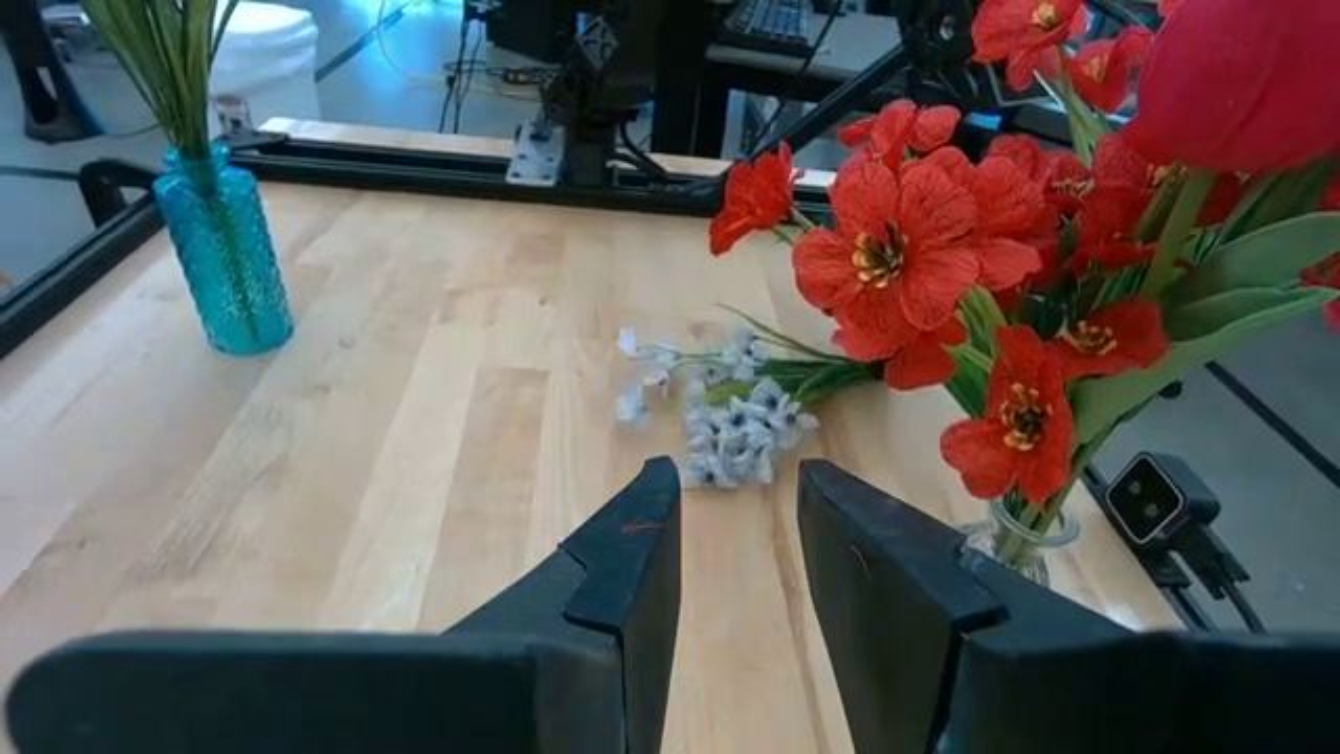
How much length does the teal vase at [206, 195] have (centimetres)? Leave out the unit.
13

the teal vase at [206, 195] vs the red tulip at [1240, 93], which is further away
teal vase

